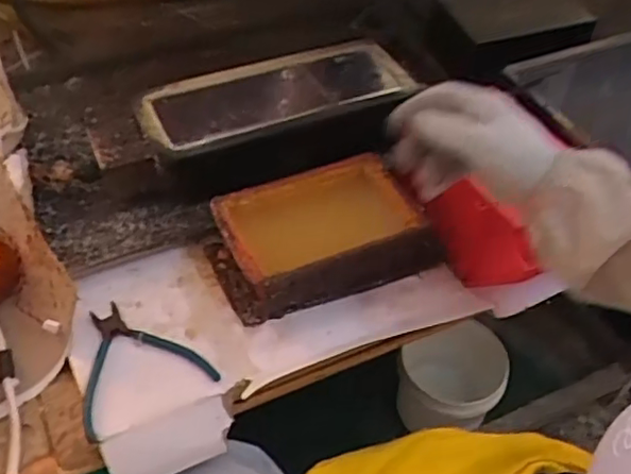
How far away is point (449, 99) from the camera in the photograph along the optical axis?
0.51 meters

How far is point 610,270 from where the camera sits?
1.551 feet

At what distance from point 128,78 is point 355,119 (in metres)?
0.35

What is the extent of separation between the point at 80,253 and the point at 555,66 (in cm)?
63.0

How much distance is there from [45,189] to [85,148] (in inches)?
3.95

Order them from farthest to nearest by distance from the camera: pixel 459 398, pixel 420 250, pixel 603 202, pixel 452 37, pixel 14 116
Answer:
1. pixel 459 398
2. pixel 452 37
3. pixel 14 116
4. pixel 420 250
5. pixel 603 202

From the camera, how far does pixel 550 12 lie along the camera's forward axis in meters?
0.89

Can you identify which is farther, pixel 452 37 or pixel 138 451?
pixel 452 37

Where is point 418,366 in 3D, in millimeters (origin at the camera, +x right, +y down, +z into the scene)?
(186, 234, 1196)

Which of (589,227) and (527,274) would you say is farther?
(527,274)

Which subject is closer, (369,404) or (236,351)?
(236,351)

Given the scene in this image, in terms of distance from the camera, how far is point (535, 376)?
1.38 metres

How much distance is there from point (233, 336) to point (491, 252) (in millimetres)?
269

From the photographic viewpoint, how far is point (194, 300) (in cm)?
68.4

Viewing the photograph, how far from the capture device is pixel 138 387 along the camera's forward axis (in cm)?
60.5

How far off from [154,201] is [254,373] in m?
0.27

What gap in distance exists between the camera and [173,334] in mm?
658

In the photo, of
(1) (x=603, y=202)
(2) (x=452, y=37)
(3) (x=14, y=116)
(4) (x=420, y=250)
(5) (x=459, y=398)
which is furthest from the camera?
(5) (x=459, y=398)

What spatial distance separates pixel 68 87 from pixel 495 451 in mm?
732

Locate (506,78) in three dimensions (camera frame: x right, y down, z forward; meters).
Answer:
(0.241, -0.201, 0.832)

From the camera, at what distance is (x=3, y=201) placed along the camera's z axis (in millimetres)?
763

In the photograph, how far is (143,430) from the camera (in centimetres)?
59.2

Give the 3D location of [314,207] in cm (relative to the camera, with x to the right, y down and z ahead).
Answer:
(-0.1, -3.1, 69.8)
